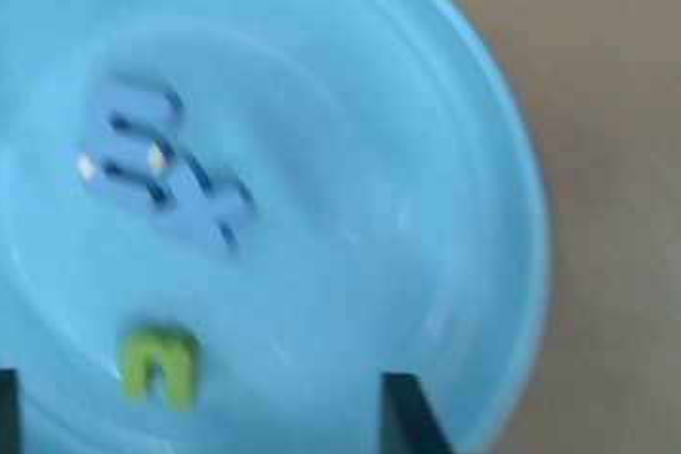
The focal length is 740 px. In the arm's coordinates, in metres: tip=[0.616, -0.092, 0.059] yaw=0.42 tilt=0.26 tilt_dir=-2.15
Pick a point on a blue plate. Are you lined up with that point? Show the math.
Blue plate: pixel (325, 88)
Where the gripper would land: (254, 309)
Error right in the image: about 0.021 m
Error up in the image: about 0.067 m
Image right, in the arm's axes = (cos(yaw), sin(yaw)) = (cos(0.42), sin(0.42)) = (0.913, 0.408)
Image up, in the arm's axes = (-sin(yaw), cos(yaw)) = (-0.408, 0.913)
Move = error right * image right + error up * image up = 0.021 * (0.913, 0.408) + 0.067 * (-0.408, 0.913) = (-0.008, 0.070) m
Goal = tip + move = (0.616, -0.092) + (-0.008, 0.070) = (0.608, -0.022) m
Length of the move = sqrt((-0.008)^2 + 0.070^2) = 0.070 m
Lined up (within 0.02 m)? 0.070 >= 0.02, so no
